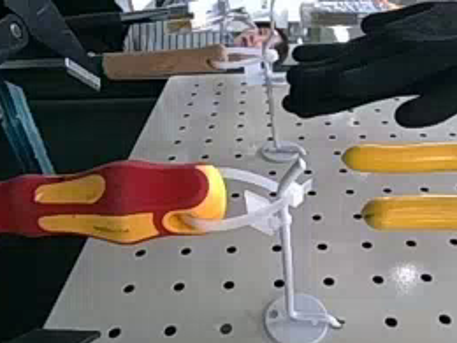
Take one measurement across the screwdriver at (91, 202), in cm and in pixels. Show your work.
Real size ~ 2.3 cm
Opposite edges: (91, 171), (91, 236)
Size in the image = 236 - 171 = 65 px
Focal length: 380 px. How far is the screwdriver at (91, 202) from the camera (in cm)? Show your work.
Distance from the camera = focal length * real size / size in the image = 380 * 2.3 / 65 = 13.4 cm
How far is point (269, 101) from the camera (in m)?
0.303
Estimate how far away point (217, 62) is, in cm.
27.1
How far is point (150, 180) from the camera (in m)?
0.132
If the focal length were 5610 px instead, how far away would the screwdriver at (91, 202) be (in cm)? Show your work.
Distance from the camera = focal length * real size / size in the image = 5610 * 2.3 / 65 = 198.5 cm
